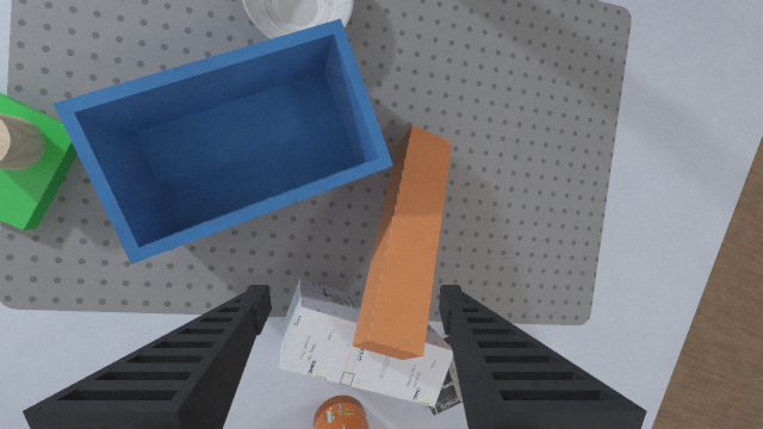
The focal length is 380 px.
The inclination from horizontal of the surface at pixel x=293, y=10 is 0 deg.
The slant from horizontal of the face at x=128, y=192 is 90 deg.
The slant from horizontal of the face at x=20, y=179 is 0 deg.
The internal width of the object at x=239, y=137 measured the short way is 9.6 centimeters.
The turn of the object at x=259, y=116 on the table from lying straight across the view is 21 deg.
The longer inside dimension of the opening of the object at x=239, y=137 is 18.0 centimeters.
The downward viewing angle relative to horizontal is 77 deg.
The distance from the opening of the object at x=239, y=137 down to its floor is 9.8 centimeters.
